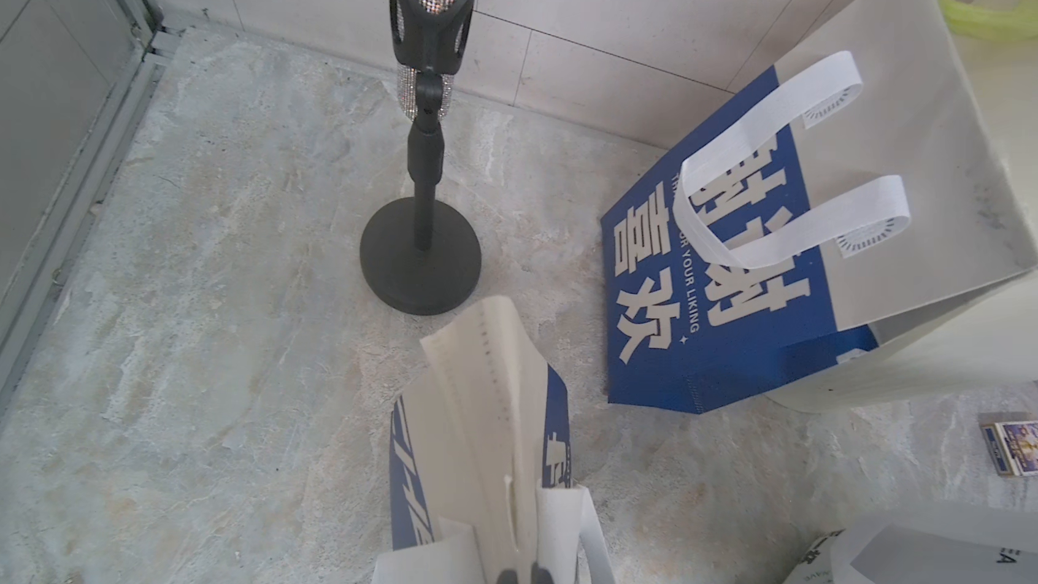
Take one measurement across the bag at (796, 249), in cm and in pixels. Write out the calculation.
Physical size ≈ 20.0 cm
Edges: (727, 103), (849, 359)
Size in the image = √((849 − 727)² + (359 − 103)²) = 284 px
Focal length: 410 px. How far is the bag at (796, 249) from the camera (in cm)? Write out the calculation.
Depth = focal length × physical size ÷ size in the image = 410 × 20.0 ÷ 284 = 28.9 cm
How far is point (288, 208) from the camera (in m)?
0.378
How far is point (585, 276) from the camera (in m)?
0.434
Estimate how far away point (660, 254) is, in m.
0.359
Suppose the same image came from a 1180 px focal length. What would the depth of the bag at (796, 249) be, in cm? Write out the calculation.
Depth = focal length × physical size ÷ size in the image = 1180 × 20.0 ÷ 284 = 83.1 cm
